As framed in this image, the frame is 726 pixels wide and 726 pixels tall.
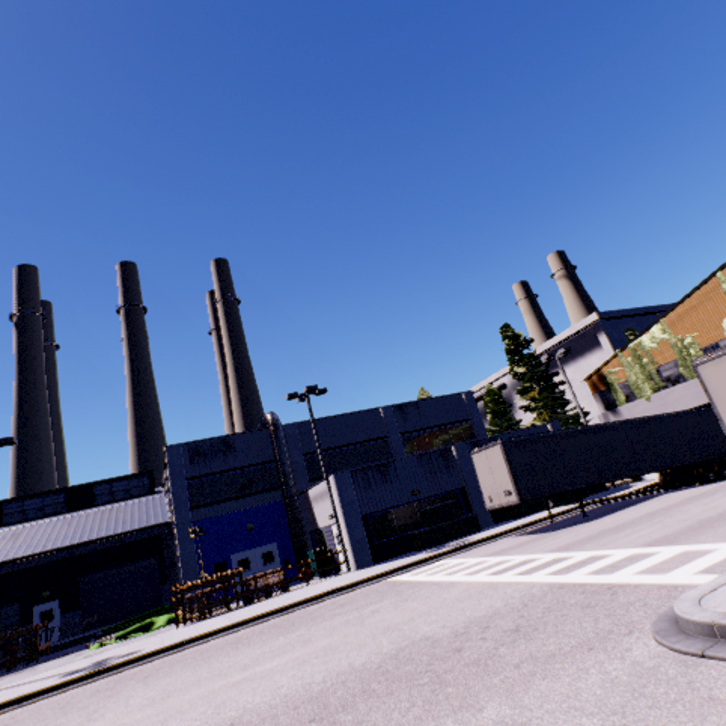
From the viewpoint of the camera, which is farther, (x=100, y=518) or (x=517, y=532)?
(x=100, y=518)

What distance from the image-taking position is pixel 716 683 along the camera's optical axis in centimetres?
539

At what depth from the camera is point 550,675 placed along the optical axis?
6749mm

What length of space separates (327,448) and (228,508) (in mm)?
8051

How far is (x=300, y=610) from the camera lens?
62.3 feet

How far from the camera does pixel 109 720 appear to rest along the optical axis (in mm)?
10863

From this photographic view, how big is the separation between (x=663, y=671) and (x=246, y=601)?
21.6 m

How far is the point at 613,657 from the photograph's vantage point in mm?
6755

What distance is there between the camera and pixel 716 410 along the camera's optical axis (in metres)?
13.9

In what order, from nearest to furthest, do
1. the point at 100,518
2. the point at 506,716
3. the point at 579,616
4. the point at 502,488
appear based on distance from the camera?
the point at 506,716, the point at 579,616, the point at 502,488, the point at 100,518

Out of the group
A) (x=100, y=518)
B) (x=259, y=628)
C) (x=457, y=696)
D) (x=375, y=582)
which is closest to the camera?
(x=457, y=696)

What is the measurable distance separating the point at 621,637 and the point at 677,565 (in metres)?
4.07

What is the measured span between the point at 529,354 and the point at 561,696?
34460mm

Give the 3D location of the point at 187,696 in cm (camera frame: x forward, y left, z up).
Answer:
(1102, 392, -741)

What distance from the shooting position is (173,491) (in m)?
30.8

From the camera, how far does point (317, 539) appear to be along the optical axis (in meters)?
32.0

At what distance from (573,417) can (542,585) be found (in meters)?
27.8

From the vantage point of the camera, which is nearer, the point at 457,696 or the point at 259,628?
the point at 457,696

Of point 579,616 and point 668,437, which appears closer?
point 579,616

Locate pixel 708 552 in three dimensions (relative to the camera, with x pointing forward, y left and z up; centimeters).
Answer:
(1072, -743, -404)

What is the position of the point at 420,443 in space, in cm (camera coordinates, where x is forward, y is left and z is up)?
(3886, -459, -634)

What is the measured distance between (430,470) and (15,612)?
93.9ft

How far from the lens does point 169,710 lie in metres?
10.3
